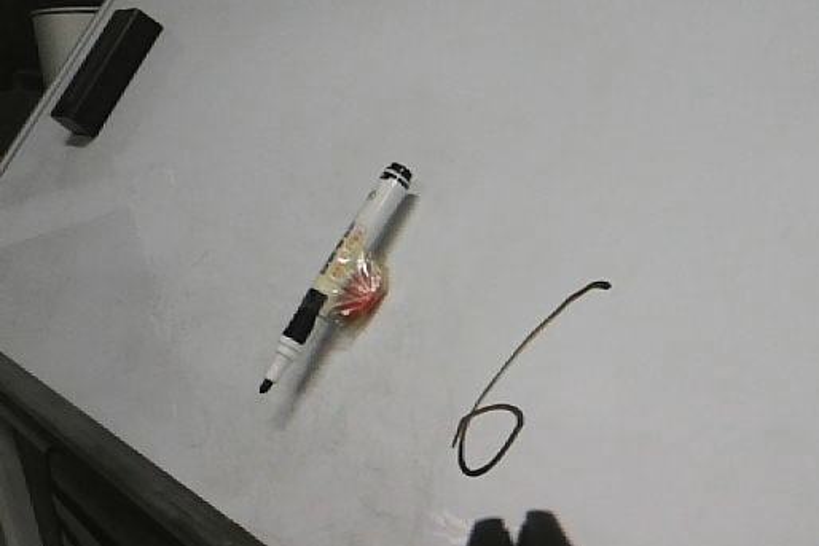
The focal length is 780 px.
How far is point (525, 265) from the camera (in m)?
0.363
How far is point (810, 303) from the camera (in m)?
0.279
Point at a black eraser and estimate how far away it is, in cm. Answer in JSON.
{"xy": [107, 69], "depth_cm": 71.2}
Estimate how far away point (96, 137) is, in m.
0.721
